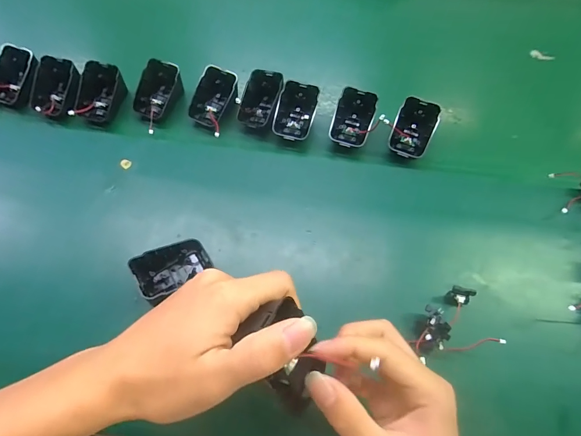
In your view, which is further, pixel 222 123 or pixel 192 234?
pixel 222 123

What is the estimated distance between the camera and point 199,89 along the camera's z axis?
435mm

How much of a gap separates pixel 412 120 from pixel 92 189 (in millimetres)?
369

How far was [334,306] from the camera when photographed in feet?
1.143

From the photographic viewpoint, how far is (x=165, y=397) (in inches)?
6.98

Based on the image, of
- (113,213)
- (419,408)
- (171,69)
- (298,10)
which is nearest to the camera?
(419,408)

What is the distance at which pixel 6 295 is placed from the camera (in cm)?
36.2

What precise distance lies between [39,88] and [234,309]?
418 millimetres

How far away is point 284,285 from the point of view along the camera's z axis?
0.724 feet

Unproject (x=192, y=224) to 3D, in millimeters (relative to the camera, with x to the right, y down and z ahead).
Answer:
(-103, 7, 375)

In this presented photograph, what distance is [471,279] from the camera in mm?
357

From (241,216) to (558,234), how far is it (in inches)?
13.63

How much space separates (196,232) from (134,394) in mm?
207

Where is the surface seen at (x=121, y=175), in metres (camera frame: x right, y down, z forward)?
(-0.189, -0.048, 0.400)

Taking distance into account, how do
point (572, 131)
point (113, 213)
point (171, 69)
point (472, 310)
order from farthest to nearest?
point (572, 131) > point (171, 69) > point (113, 213) > point (472, 310)

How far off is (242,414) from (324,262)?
244mm

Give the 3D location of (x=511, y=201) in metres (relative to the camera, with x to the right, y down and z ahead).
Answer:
(0.251, -0.018, 0.404)

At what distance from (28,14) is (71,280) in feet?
2.578

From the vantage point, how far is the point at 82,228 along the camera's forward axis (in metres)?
0.378

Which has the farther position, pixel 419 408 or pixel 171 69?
pixel 171 69

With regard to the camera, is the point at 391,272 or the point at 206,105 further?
the point at 206,105

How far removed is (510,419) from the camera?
30.5 centimetres

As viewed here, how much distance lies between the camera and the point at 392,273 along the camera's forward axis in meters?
0.357
